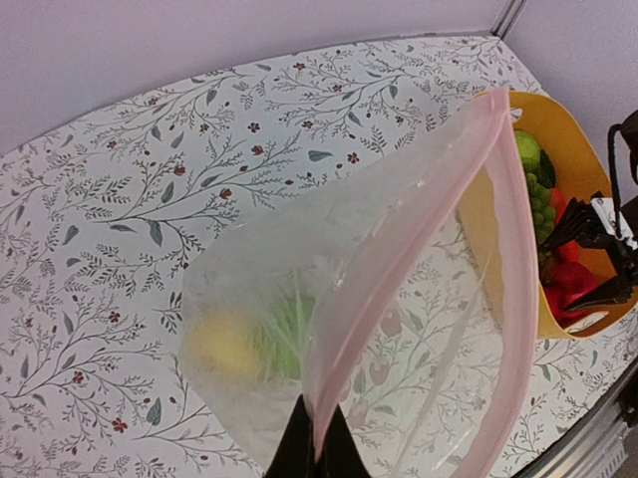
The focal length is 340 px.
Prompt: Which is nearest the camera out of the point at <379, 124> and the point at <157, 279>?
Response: point at <157, 279>

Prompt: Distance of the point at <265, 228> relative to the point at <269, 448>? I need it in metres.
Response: 0.245

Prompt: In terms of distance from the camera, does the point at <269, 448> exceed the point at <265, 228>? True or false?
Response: False

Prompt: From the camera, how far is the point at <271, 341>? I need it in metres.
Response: 0.313

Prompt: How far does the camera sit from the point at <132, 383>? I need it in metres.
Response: 0.315

